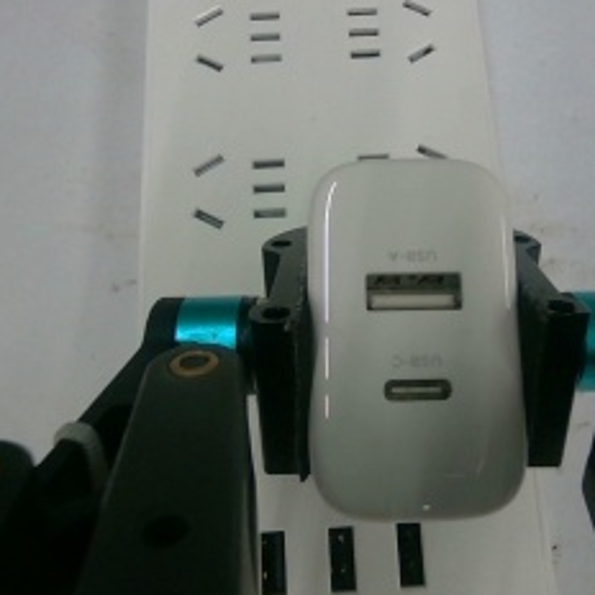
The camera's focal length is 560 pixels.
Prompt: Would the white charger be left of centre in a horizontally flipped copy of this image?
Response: Yes.

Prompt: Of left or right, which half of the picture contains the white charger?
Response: Right.

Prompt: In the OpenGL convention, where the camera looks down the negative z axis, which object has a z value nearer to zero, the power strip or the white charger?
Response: The white charger.

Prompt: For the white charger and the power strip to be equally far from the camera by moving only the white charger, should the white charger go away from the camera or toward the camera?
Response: Away from the camera.

